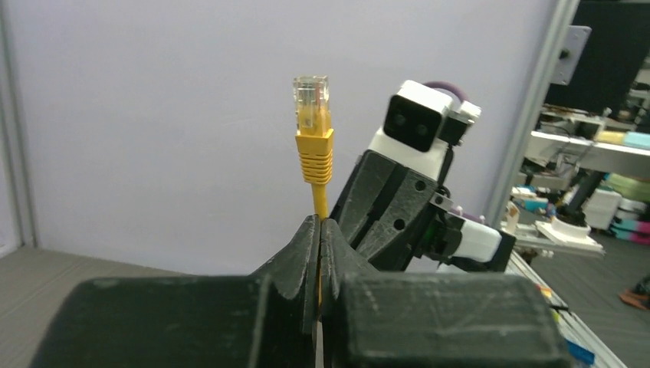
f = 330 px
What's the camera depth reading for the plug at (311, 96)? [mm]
121 millimeters.
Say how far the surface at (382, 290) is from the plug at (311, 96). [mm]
98 millimeters.
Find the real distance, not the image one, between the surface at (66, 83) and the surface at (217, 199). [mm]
374 millimeters.
